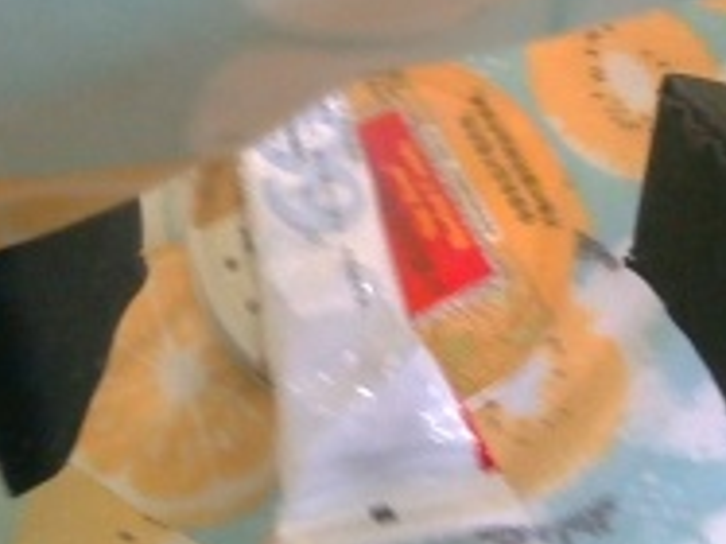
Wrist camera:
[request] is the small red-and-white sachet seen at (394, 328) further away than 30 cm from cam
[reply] No.
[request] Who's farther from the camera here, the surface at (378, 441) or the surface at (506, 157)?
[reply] The surface at (506, 157).
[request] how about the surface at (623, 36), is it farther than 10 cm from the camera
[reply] Yes.
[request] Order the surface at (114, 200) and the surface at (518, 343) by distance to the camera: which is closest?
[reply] The surface at (114, 200).
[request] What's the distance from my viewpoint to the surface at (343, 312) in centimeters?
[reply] Around 12.8 cm.
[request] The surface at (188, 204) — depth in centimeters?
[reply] Around 15.3 cm.
